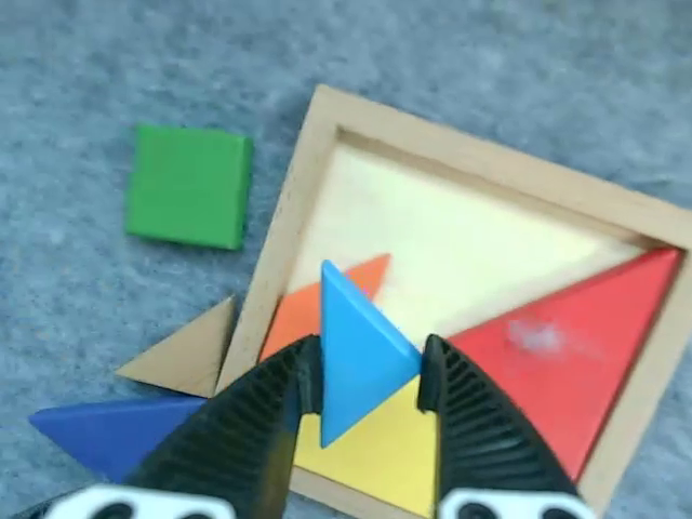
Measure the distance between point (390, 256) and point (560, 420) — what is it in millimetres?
67

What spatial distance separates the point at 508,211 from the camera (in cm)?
14.0

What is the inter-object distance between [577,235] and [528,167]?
0.025 metres

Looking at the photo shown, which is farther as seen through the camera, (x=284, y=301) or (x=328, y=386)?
(x=284, y=301)

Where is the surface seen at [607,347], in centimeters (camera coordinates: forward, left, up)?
(13.5, -6.9, -2.4)

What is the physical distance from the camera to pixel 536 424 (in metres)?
0.140

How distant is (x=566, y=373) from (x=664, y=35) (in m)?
0.097

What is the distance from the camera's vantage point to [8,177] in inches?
6.41

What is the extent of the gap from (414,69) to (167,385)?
0.401ft

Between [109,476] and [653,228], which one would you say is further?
[109,476]

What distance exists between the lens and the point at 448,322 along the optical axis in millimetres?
146

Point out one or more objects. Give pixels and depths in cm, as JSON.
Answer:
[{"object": "light blue triangle", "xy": [357, 346], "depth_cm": 11.1}]

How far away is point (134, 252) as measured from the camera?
0.525 ft

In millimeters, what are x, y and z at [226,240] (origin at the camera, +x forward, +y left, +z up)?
(146, 39, 6)

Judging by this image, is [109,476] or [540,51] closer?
[540,51]

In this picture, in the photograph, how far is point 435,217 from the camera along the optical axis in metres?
0.143

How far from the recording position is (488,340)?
0.139 meters

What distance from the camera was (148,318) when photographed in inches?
6.37
